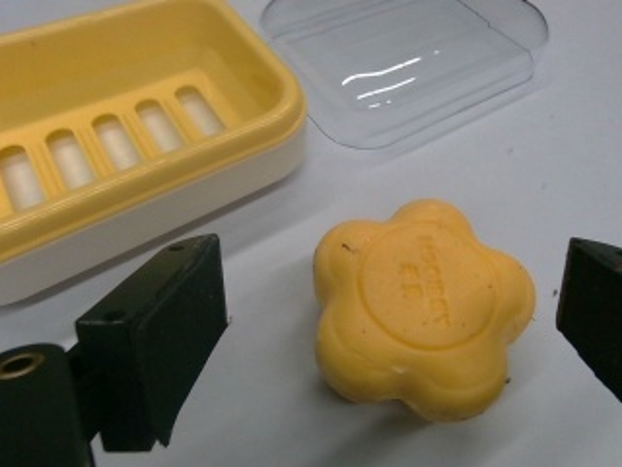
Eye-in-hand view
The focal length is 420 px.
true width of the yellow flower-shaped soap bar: 5.8 centimetres
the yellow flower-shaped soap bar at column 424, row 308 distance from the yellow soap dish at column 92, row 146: 14.1 centimetres
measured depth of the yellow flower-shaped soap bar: 10.7 centimetres
